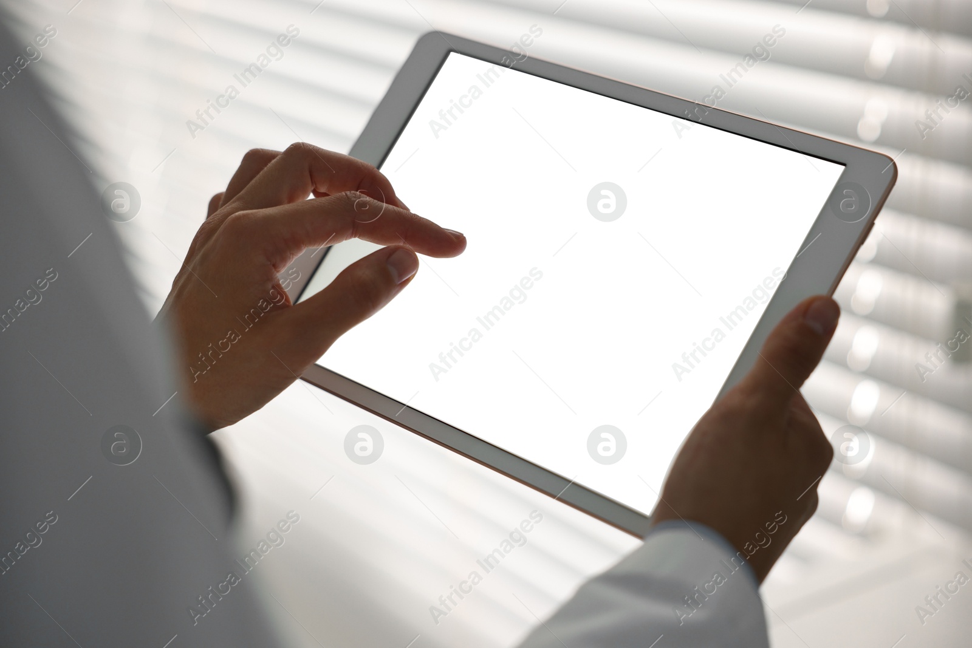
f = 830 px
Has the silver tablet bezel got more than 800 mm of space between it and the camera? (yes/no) No
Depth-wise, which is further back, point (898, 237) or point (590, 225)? Point (898, 237)
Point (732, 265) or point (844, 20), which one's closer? Point (732, 265)
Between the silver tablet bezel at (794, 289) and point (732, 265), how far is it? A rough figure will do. 29 mm
